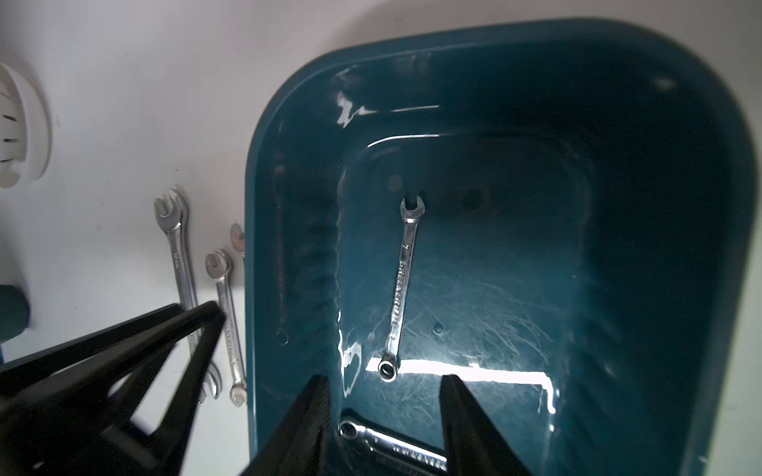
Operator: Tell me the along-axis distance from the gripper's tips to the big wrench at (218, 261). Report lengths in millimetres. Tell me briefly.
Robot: About 122 mm along the axis.
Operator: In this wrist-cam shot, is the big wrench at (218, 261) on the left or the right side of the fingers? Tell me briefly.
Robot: The big wrench at (218, 261)? left.
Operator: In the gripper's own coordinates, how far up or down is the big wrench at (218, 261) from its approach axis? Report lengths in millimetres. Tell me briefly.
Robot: Go 27 mm down.
